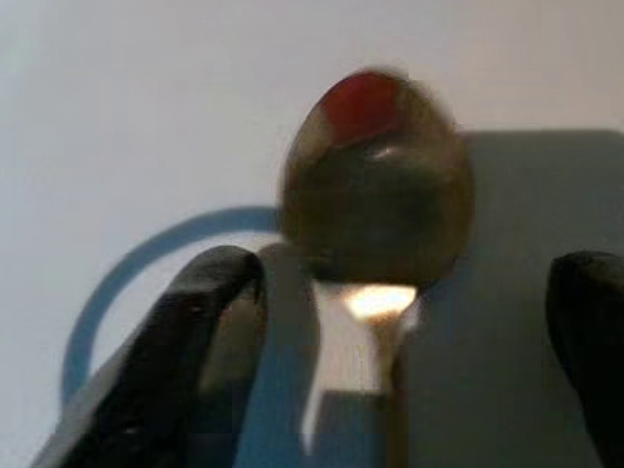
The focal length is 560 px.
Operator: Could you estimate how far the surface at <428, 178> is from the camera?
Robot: The range from the camera to the surface at <428, 178> is 109 mm.
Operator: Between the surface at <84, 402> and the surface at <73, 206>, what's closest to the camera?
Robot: Of the surface at <84, 402> and the surface at <73, 206>, the one in front from the camera's view is the surface at <84, 402>.
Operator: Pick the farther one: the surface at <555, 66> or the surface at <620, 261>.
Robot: When the surface at <555, 66> and the surface at <620, 261> are compared by camera distance, the farther is the surface at <555, 66>.
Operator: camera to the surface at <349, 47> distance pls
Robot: The distance from the camera to the surface at <349, 47> comes out to 148 mm.
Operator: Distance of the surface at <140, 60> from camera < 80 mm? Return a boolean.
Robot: false
